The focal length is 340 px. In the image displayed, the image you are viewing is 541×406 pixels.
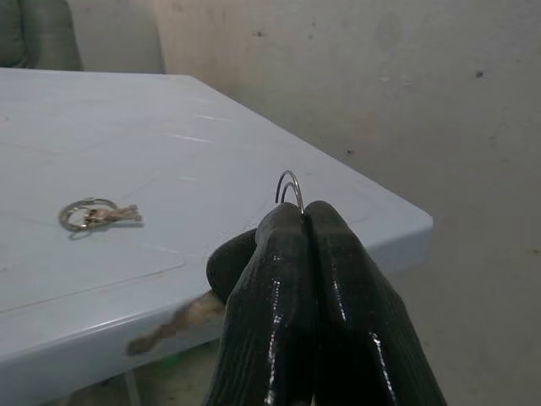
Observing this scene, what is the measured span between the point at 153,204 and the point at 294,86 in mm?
604

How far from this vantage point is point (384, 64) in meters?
0.574

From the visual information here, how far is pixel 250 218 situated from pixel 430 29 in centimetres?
41.3

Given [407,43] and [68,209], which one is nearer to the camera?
[68,209]

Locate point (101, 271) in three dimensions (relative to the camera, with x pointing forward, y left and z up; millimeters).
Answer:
(216, 107, -48)

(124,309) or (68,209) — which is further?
(68,209)

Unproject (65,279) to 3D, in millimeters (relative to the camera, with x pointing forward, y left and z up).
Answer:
(208, 124, -50)

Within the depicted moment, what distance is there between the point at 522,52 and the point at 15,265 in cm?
53.6

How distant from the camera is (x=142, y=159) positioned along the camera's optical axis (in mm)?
384

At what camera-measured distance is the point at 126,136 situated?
1.460 ft

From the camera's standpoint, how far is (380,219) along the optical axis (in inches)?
11.92

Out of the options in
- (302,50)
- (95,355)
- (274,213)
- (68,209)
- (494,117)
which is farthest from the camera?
(302,50)

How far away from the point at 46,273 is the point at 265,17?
0.826 meters

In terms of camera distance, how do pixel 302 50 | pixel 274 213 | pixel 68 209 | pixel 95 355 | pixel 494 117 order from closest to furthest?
pixel 274 213 < pixel 95 355 < pixel 68 209 < pixel 494 117 < pixel 302 50

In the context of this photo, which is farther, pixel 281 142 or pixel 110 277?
pixel 281 142

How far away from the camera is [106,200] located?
0.286m

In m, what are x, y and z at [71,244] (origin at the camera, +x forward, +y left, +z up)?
(0.236, 0.137, -0.033)

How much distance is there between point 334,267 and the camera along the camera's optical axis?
6.6 centimetres

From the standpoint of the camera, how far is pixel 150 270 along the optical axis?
22.2cm

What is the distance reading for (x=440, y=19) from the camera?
18.79 inches

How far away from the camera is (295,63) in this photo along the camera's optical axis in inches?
31.63

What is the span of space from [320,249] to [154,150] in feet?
1.249

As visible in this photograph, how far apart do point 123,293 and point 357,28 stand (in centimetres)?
60.0
